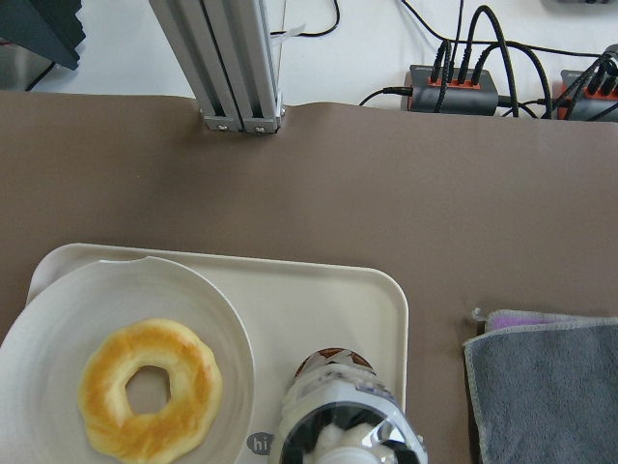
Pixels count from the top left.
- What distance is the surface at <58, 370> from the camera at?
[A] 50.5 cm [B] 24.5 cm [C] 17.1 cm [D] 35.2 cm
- D
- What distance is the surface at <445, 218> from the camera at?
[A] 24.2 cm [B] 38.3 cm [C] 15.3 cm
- B
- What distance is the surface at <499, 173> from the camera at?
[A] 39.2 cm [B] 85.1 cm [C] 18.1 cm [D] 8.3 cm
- A
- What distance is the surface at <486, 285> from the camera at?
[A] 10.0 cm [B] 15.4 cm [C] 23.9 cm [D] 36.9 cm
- D
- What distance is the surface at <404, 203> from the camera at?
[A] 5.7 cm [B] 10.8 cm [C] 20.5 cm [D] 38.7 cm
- D
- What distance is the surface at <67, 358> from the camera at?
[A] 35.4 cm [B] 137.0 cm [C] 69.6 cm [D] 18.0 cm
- A
